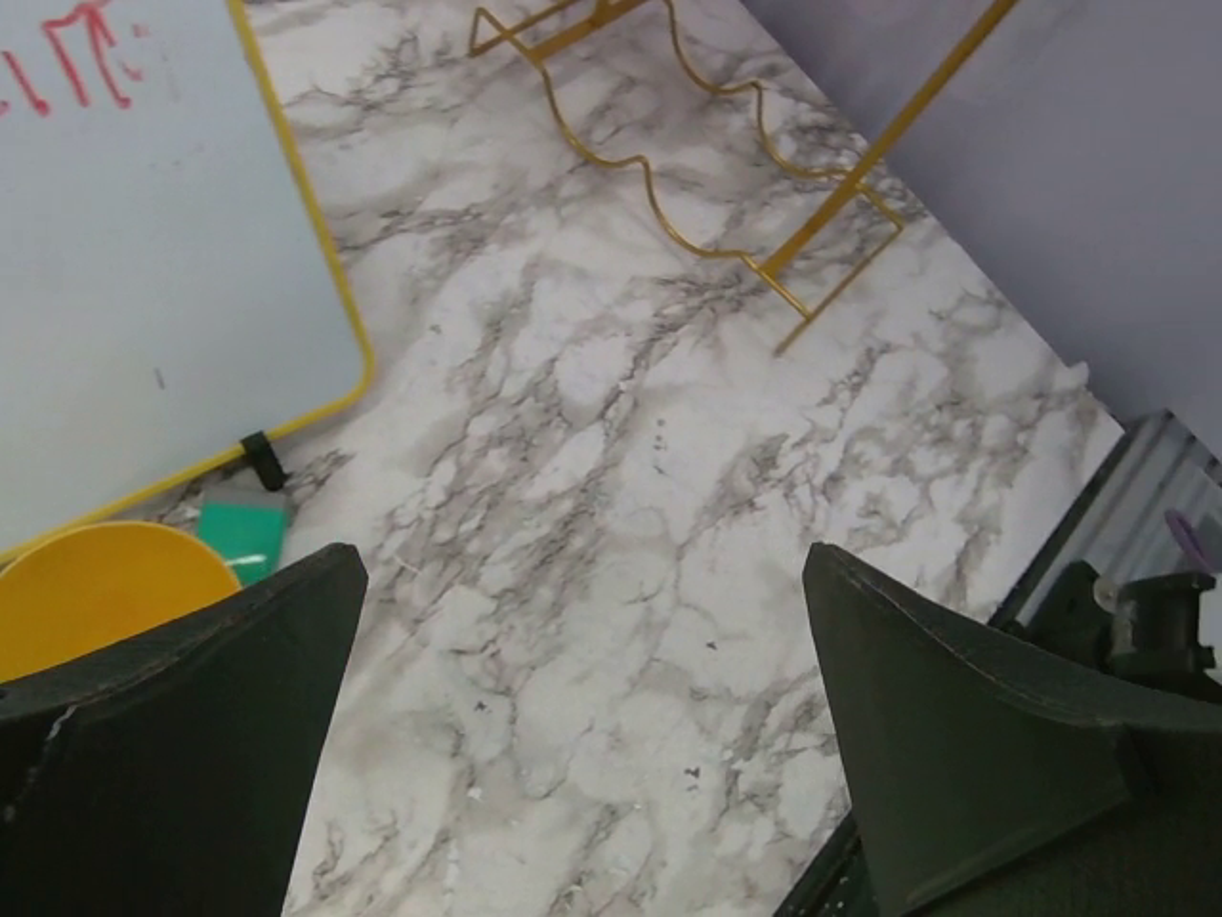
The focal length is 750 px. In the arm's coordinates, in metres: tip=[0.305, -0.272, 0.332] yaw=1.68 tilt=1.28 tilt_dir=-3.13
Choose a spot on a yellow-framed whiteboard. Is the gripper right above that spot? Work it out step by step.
Yellow-framed whiteboard: pixel (180, 319)
Where the gripper would land: (431, 701)
Gap right in the image ≈ -0.145 m
Gap up in the image ≈ 0.165 m
Image right, in the arm's axes = (cos(yaw), sin(yaw)) = (cos(1.68), sin(1.68)) = (-0.109, 0.994)
Image up, in the arm's axes = (-sin(yaw), cos(yaw)) = (-0.994, -0.109)
Move = gap right * image right + gap up * image up = -0.145 * (-0.109, 0.994) + 0.165 * (-0.994, -0.109) = (-0.148, -0.162) m
Target = tip + move = (0.305, -0.272) + (-0.148, -0.162) = (0.157, -0.434) m
Distance to move = sqrt((-0.148)^2 + (-0.162)^2) = 0.219 m
Lined up (within 0.02 m)? 0.219 >= 0.02, so no
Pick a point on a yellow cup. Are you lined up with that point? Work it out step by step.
Yellow cup: pixel (96, 587)
Where the gripper would land: (431, 701)
Gap right in the image ≈ -0.139 m
Gap up in the image ≈ 0.024 m
Image right, in the arm's axes = (cos(yaw), sin(yaw)) = (cos(1.68), sin(1.68)) = (-0.109, 0.994)
Image up, in the arm's axes = (-sin(yaw), cos(yaw)) = (-0.994, -0.109)
Move = gap right * image right + gap up * image up = -0.139 * (-0.109, 0.994) + 0.024 * (-0.994, -0.109) = (-0.009, -0.141) m
Target = tip + move = (0.305, -0.272) + (-0.009, -0.141) = (0.296, -0.413) m
Distance to move = sqrt((-0.009)^2 + (-0.141)^2) = 0.141 m
Lined up (within 0.02 m)? 0.141 >= 0.02, so no
